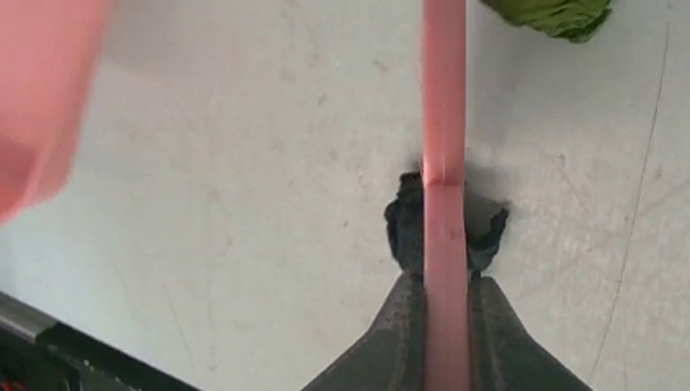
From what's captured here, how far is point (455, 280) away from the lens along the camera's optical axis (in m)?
0.130

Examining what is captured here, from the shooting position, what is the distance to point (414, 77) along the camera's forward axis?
1.000 ft

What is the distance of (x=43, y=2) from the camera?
30.9 cm

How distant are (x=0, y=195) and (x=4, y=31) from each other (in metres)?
0.070

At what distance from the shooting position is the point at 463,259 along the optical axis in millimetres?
139

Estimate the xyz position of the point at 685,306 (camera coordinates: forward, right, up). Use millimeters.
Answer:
(272, 140, -46)

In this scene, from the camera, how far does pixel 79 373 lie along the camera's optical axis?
54.3 cm

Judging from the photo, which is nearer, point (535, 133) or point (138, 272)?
point (535, 133)

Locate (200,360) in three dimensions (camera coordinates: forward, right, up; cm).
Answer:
(46.3, -8.9, -10.5)

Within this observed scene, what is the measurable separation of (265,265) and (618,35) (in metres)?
0.229

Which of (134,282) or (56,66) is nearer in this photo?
(56,66)

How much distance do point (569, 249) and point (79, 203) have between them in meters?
0.312

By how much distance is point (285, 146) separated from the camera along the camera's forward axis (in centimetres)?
36.0

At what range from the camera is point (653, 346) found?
0.287 meters

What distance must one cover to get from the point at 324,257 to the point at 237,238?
5.7 centimetres

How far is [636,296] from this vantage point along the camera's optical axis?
0.928ft

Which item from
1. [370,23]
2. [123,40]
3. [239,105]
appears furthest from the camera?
[123,40]

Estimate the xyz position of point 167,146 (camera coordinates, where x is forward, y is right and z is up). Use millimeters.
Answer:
(406, -95, 27)

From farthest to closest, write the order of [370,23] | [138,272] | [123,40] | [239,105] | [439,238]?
[138,272], [123,40], [239,105], [370,23], [439,238]

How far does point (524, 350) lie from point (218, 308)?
355mm

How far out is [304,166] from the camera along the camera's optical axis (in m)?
0.357

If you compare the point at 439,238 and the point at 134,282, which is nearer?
the point at 439,238

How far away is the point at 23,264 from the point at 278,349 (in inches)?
8.64
